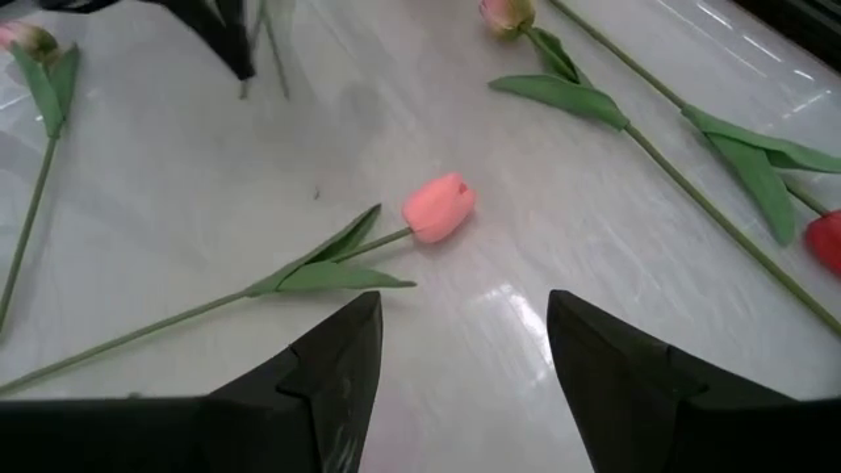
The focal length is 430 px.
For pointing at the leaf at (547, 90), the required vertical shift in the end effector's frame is up.
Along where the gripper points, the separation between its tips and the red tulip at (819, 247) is 116 mm.
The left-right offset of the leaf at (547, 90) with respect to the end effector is 74 mm right.
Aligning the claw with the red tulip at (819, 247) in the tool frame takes 201 mm right and 29 mm down.
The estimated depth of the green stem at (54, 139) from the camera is 370 mm.
